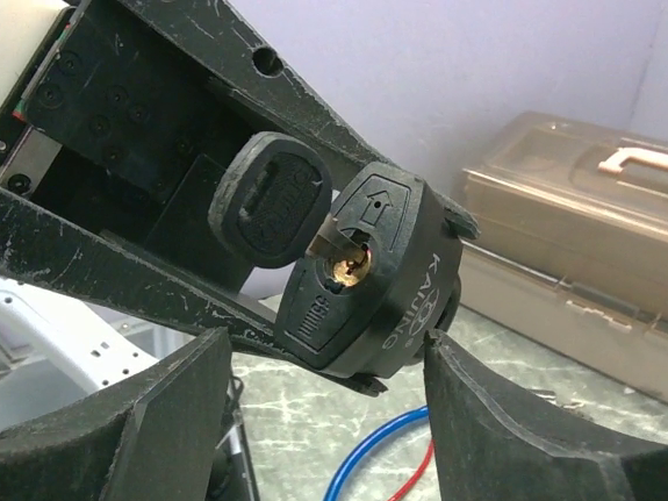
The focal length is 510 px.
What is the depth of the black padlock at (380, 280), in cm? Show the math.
Physical size ≈ 5.3 cm
Edge pixels: (325, 371), (434, 194)
Size in pixels = sqrt((434 - 325)^2 + (371 - 194)^2) = 208 px
Distance from the camera = focal length * physical size / size in pixels = 510 * 5.3 / 208 = 13.0 cm
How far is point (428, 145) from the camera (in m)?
0.718
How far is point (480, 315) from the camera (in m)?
0.687
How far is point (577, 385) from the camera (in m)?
0.591
